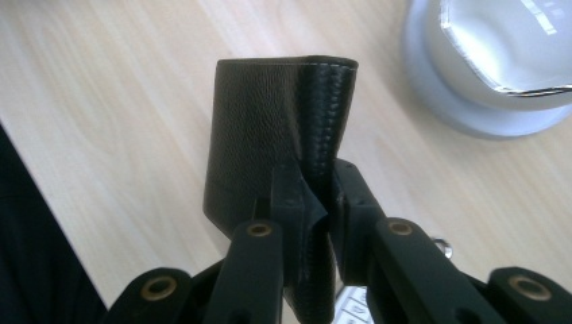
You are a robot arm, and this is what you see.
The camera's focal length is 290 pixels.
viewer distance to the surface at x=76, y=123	23.5 centimeters
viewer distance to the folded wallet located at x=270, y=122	11.6 centimeters
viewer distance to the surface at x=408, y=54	25.0 centimeters
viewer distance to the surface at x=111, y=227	22.8 centimeters
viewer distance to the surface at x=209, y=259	23.2 centimeters
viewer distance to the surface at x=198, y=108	24.3 centimeters
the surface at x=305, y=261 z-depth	9.4 centimeters
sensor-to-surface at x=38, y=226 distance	26.0 centimeters
